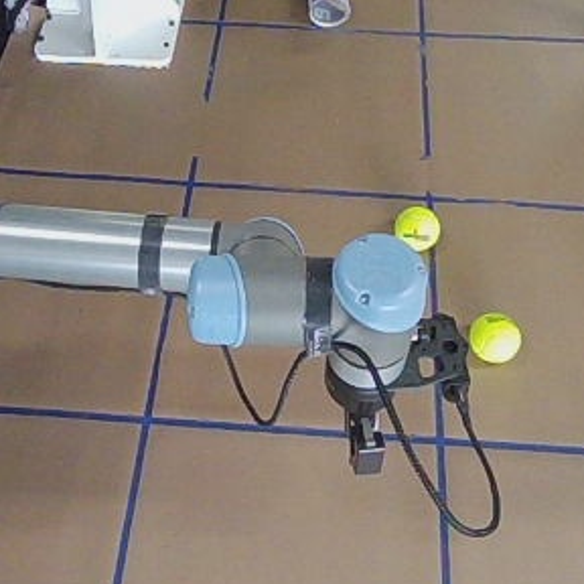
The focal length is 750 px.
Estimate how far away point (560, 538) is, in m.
0.936
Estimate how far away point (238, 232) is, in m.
0.733
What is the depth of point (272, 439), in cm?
100.4
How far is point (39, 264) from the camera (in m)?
0.728
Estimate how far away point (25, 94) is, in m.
1.365
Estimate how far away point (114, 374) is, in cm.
106.0
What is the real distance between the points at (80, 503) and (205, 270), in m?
0.518
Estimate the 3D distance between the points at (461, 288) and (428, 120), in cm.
34.3
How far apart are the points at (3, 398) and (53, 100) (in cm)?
56.4
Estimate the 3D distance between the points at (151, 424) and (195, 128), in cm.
53.3
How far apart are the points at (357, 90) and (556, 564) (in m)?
0.825
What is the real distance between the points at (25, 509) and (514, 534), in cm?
61.9
